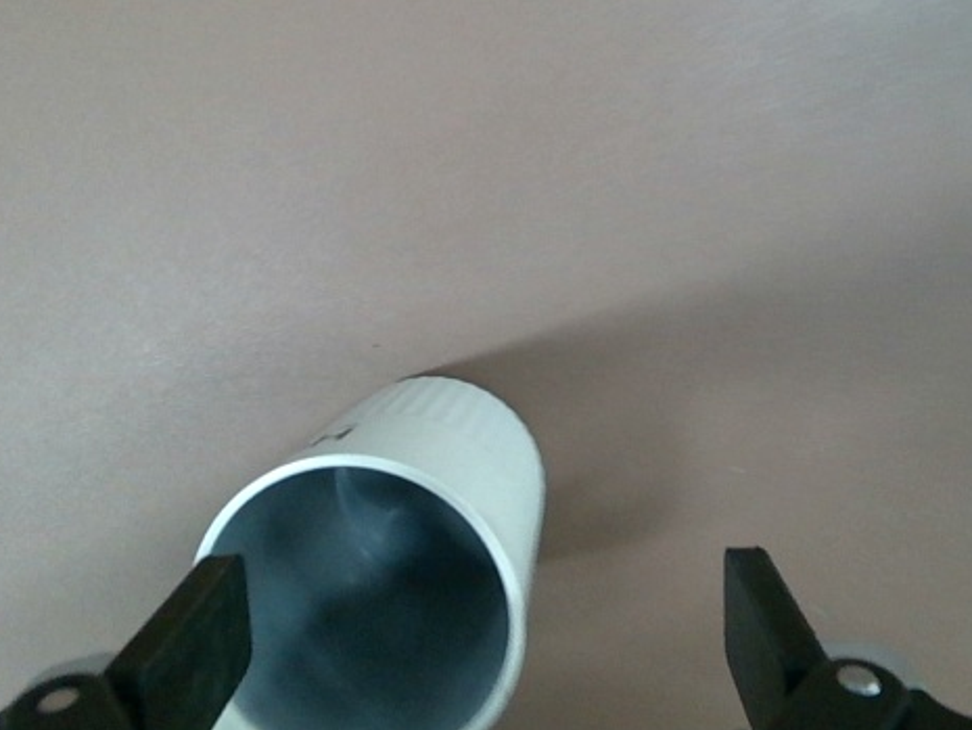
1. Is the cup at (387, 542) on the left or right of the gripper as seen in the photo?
left
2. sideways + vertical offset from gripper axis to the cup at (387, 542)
left by 1.5 in; down by 1.4 in
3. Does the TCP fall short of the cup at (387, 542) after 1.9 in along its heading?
yes
